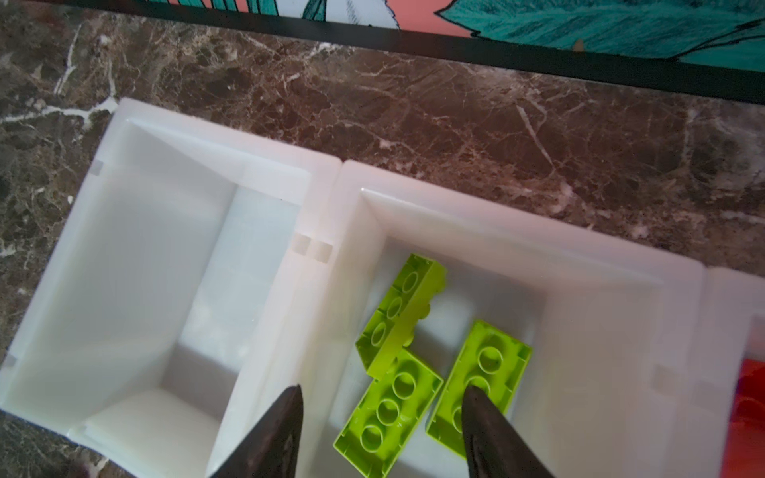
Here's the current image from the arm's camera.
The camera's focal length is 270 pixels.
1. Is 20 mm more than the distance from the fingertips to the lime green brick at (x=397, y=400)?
no
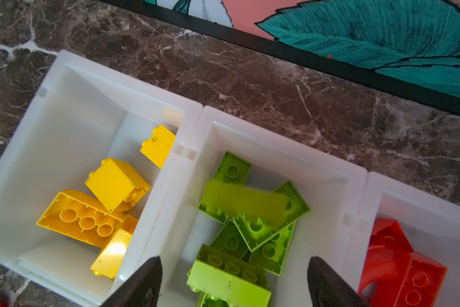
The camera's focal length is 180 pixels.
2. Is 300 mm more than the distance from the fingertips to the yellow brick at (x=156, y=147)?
yes
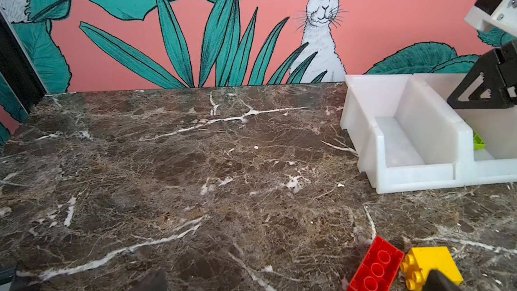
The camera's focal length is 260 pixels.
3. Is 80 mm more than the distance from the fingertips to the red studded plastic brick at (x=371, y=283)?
no
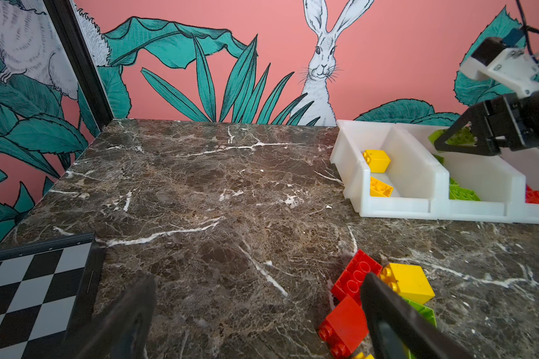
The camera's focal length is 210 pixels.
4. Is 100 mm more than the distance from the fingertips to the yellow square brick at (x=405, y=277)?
no
